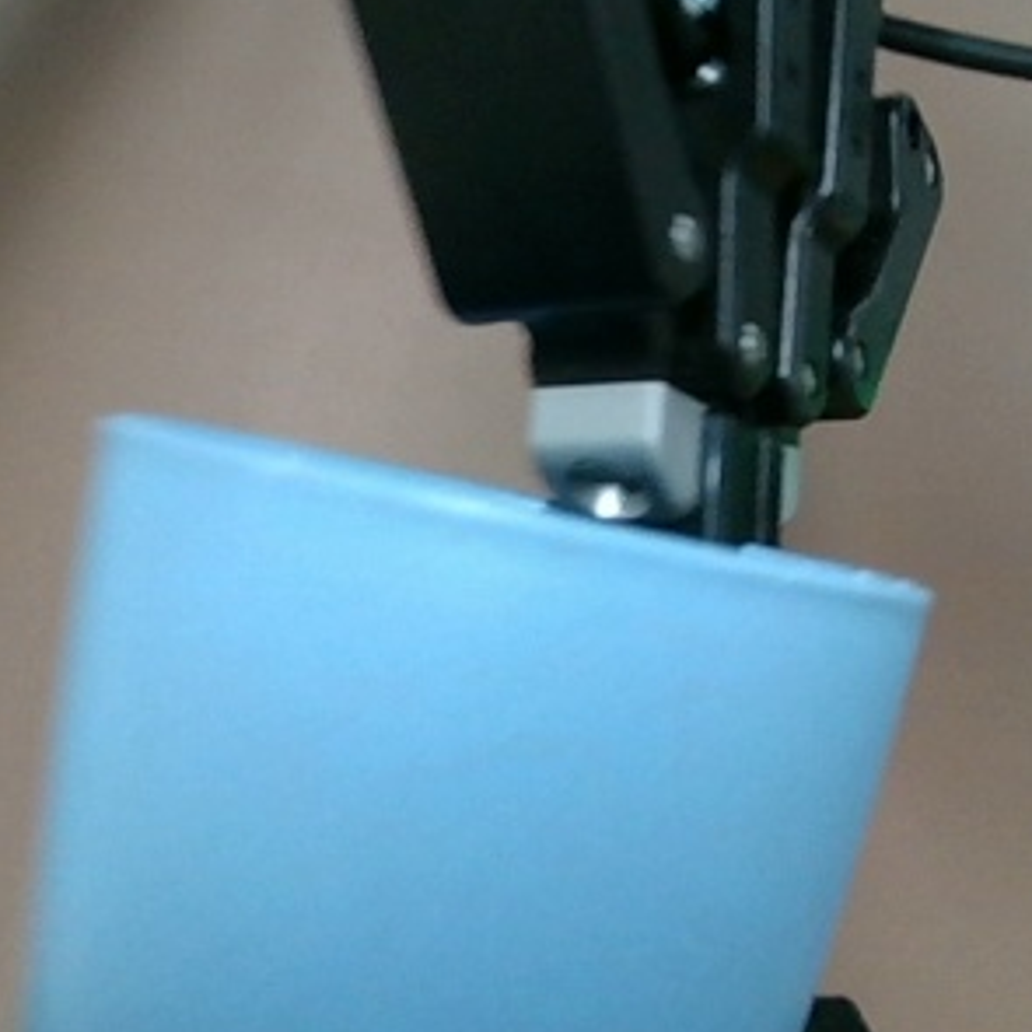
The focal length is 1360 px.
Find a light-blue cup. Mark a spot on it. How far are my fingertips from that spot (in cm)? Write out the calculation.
Where the fingertips would meet: at (387, 1017), depth ≈ 16.4 cm
Light-blue cup: at (467, 795), depth ≈ 11.6 cm
Forward = object depth - fingertip depth = 11.6 - 16.4 = -4.8 cm
Right of the fingertips ≈ 1.0 cm
Down from the fingertips ≈ -3.7 cm
Straight-line distance = √(forward² + right² + down²) = √((-4.8)² + 1.0² + (-3.7)²) = 6.1 cm
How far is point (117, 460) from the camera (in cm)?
12.3
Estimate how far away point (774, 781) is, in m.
0.123
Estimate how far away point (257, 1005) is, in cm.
12.2
